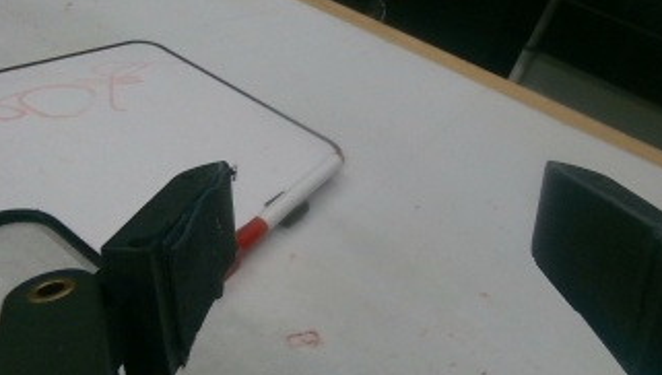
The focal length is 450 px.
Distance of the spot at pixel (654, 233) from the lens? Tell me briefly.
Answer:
I'd say 67 mm.
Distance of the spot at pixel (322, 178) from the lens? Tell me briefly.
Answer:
I'd say 272 mm.
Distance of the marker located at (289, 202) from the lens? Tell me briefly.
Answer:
I'd say 245 mm.
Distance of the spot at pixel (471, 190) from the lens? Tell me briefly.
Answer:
I'd say 303 mm.
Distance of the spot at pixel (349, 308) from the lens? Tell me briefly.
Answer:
I'd say 209 mm.
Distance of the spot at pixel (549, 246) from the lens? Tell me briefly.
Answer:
I'd say 91 mm.
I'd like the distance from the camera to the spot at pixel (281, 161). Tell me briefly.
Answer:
The camera is 277 mm from the spot at pixel (281, 161).
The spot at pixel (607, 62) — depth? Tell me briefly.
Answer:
Approximately 1404 mm.
